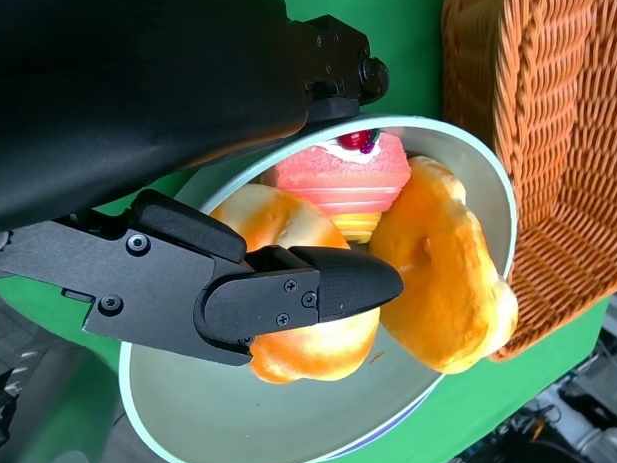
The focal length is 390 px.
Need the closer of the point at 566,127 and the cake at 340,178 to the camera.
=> The cake at 340,178
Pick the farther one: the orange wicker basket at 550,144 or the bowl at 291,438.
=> The orange wicker basket
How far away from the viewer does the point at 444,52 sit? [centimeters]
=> 23.4 centimeters
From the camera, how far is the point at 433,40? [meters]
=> 0.232 meters
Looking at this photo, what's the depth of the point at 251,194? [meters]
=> 0.177 meters
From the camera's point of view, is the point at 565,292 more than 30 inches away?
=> No
